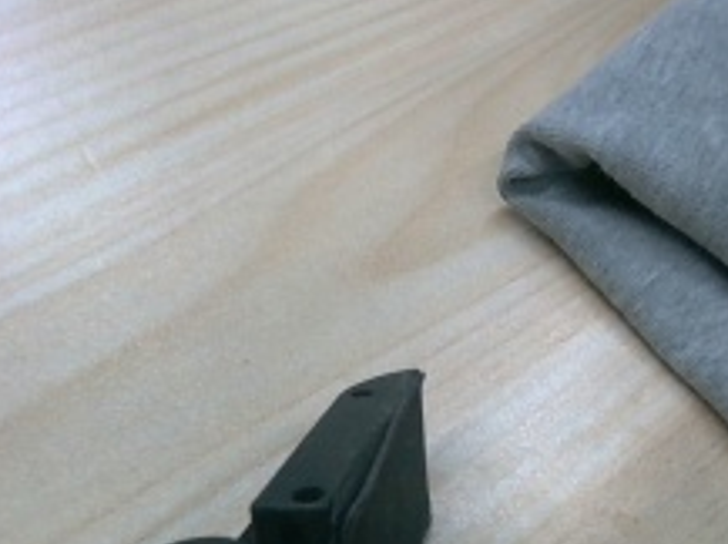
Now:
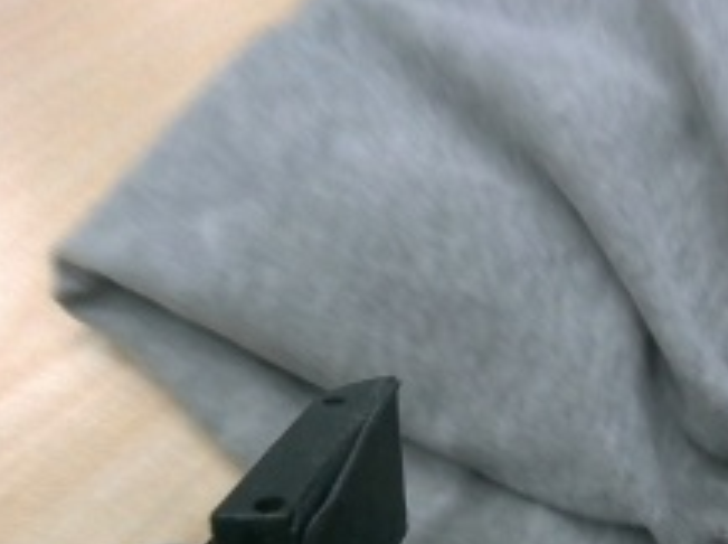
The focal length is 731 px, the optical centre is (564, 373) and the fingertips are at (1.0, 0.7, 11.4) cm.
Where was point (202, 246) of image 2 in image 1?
[708, 145]
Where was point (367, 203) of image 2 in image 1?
out of view
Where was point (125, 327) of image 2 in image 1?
[574, 220]
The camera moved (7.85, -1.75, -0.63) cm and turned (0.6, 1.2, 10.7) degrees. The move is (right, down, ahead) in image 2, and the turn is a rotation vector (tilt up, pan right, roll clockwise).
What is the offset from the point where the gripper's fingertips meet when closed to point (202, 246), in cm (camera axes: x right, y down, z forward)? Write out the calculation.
In image 1: (708, 145)
Lens distortion: small
With the camera's turn undone = (708, 145) rotated by (-0.6, -1.2, -10.7) degrees = (648, 133)
Parallax in x = 648 - 202 = 446 px
Pixels from centre = 648 - 564 = 84 px
Depth = (focal length * move right - pixels from centre * move ahead) / parallax = (731 * 7.85 - 84 * (-0.63)) / 446 = (5738.35 - (-52.92)) / 446 = 5791.27 / 446 = 13.0 cm
Right of the camera = (x - centre x) * depth / focal length = (202 - 564) * 13.0 / 731 = -6.4 cm
Down from the camera = (y - centre y) * depth / focal length = (246 - 373) * 13.0 / 731 = -2.3 cm
Offset = (right, down, depth) - fingertips = (-6.4, -2.3, 13.0) - (1.0, 0.7, 11.4) = (-7.4, -3.0, 1.6) cm
If I closed now, would that point be between the fingertips? no
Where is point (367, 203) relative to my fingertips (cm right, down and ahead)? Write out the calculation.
In image 1: out of view, so can't triangulate
Estimated depth ≈ 12.9 cm
Right of the camera = (x - centre x) * depth / focal length = (367 - 564) * 12.9 / 731 = -3.5 cm
Down from the camera = (y - centre y) * depth / focal length = (203 - 373) * 12.9 / 731 = -3.0 cm
Offset = (right, down, depth) - fingertips = (-3.5, -3.0, 12.9) - (1.0, 0.7, 11.4) = (-4.5, -3.7, 1.5) cm
If I closed now, would that point be between the fingertips? no
